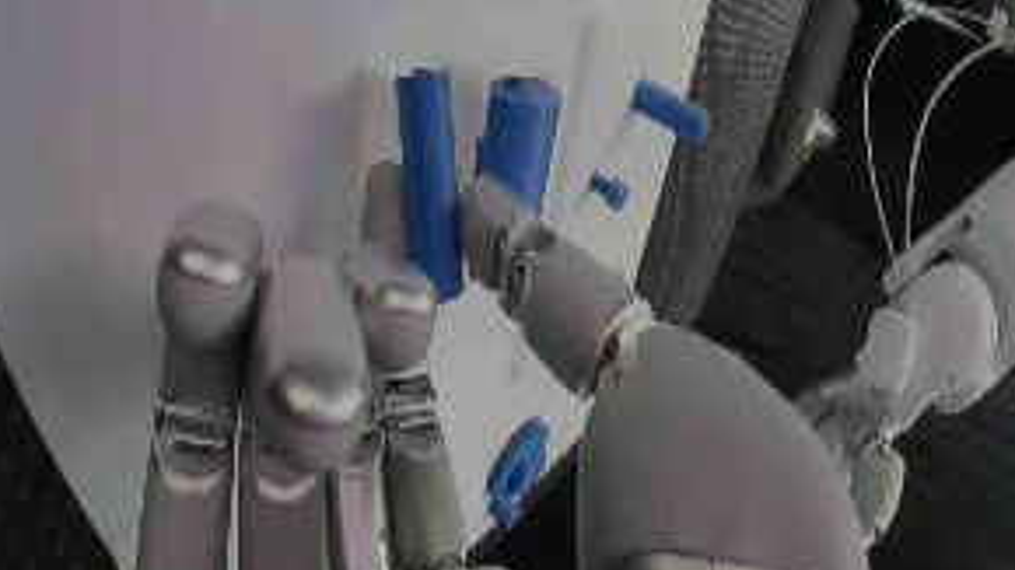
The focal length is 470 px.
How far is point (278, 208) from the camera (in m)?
0.128
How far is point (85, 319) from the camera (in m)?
0.097
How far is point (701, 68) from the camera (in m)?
0.312
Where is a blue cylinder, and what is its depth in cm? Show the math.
Location: (516, 145)
Opposite edges: (483, 135), (552, 147)
Apparent size = √((552 − 483)² + (147 − 135)²) = 70 px
True size ≈ 2.3 cm
Distance = focal length × true size ÷ apparent size = 470 × 2.3 ÷ 70 = 15.4 cm
